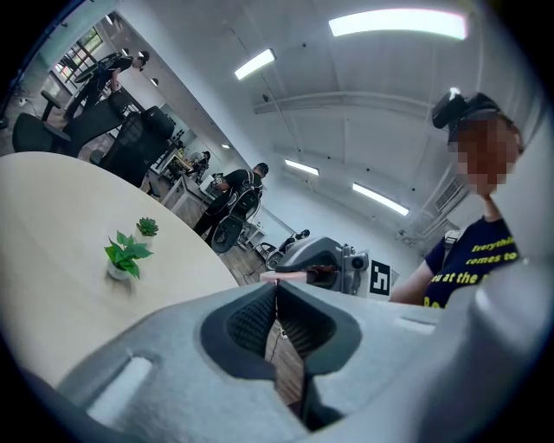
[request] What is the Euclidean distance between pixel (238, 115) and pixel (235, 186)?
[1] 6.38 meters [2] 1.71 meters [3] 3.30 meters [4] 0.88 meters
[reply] [3] 3.30 meters
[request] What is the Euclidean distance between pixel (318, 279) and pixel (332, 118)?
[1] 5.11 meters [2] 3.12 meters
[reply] [2] 3.12 meters
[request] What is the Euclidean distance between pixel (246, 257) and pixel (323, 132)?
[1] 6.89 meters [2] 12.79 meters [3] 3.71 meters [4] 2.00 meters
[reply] [3] 3.71 meters
